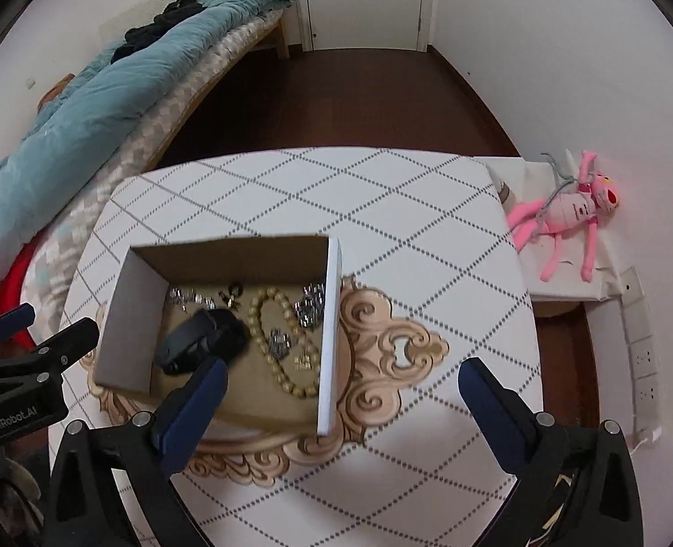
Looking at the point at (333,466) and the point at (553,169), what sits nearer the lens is the point at (333,466).
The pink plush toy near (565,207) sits 48 cm from the camera.
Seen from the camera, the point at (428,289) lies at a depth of 23 cm.
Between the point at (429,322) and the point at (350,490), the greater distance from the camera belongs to the point at (429,322).
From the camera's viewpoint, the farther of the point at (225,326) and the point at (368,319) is the point at (368,319).
